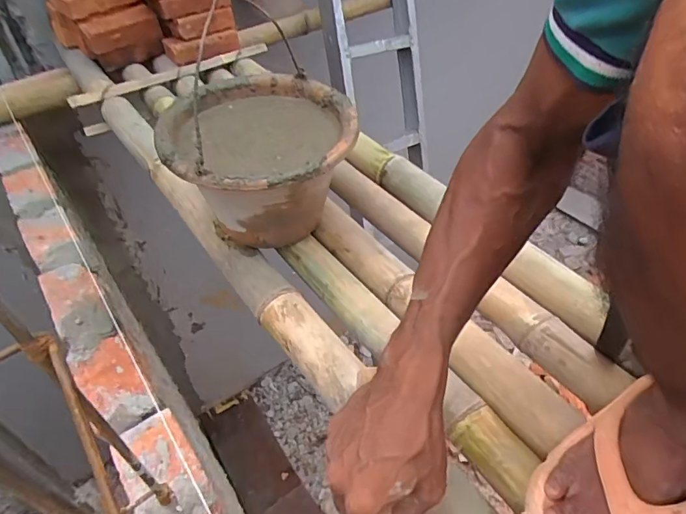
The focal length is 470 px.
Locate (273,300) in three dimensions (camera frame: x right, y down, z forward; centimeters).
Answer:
(-8.9, 5.6, 59.8)

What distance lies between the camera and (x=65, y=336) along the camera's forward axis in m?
0.67

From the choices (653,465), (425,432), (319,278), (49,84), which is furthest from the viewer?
(49,84)

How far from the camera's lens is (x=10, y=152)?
109.8 centimetres

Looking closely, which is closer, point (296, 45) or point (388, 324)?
point (388, 324)

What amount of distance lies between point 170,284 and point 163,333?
0.27 metres

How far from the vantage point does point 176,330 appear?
212.3 centimetres

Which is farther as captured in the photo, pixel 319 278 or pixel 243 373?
pixel 243 373

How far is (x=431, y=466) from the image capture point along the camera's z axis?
1.079 ft

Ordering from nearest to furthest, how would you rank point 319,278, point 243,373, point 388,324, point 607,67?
point 607,67 < point 388,324 < point 319,278 < point 243,373

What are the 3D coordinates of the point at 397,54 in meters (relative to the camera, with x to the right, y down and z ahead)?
(0.178, -0.662, 1.531)

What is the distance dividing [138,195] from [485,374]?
4.841 ft

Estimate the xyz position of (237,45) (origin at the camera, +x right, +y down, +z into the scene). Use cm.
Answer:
(-24.4, -49.1, 108.6)

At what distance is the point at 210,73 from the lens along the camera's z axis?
103.9cm

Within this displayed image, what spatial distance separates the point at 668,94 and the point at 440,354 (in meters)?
0.24

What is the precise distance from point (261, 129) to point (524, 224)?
38.3cm

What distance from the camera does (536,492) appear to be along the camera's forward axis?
421 millimetres

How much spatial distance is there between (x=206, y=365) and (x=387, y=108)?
1533 mm

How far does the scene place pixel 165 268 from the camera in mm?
1894

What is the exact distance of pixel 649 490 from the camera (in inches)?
14.82

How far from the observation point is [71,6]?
1.02 meters

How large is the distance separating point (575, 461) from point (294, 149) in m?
0.46

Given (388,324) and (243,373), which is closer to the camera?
(388,324)
